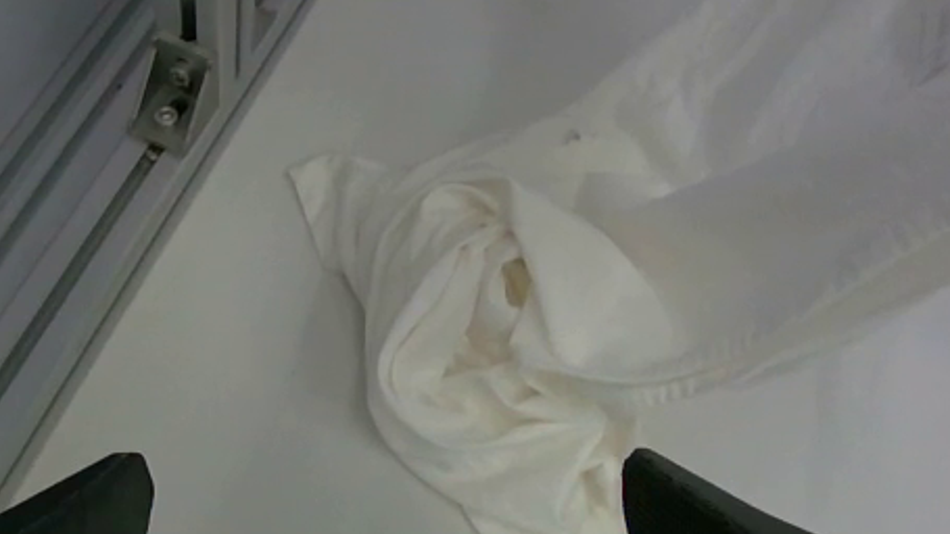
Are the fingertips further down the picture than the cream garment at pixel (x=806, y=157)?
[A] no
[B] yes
B
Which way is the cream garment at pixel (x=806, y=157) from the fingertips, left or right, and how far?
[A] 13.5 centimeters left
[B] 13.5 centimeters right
B
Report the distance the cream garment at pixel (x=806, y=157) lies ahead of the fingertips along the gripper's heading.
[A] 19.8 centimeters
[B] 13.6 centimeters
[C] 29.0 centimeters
B
